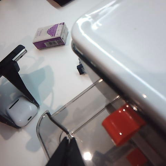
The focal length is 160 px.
### please estimate depth for the point at 69,98
No need to be exact. Tell me briefly.
Maybe 11 inches.

### please estimate depth for the case located at 22,110
No need to be exact. Tell me briefly.
Maybe 10 inches.

### please estimate depth for the point at 145,44
No need to be exact. Tell me briefly.
Maybe 3 inches.

### please estimate depth for the point at 55,78
No need to be exact. Tell me briefly.
Maybe 12 inches.

### please estimate depth for the point at 126,112
No need to be exact. Tell me briefly.
Maybe 3 inches.

### please estimate depth for the point at 31,89
No need to be exact. Tell me briefly.
Maybe 13 inches.

